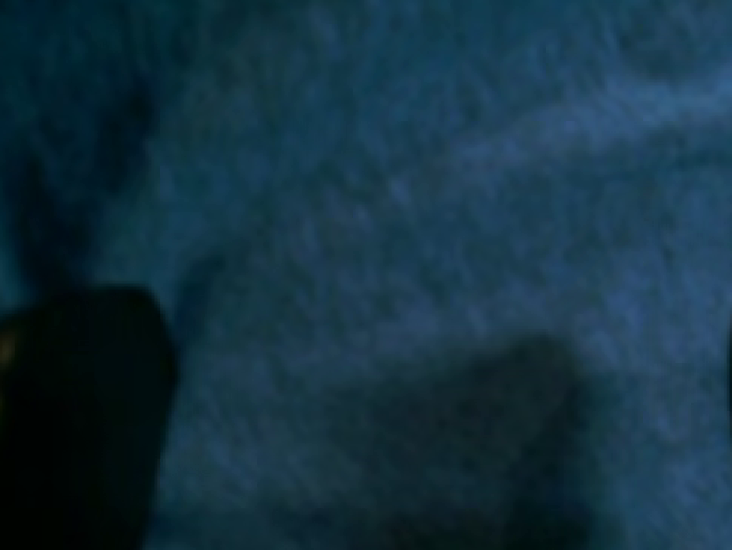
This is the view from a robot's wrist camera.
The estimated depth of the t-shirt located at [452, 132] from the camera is 123 millimeters.
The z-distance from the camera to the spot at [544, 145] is 125 millimeters.
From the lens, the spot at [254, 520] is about 115 millimeters away.
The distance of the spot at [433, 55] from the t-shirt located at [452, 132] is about 11 millimeters.
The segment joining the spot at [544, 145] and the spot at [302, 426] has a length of 55 millimeters.
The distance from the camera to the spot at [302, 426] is 119 millimeters.
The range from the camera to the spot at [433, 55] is 123 millimeters.
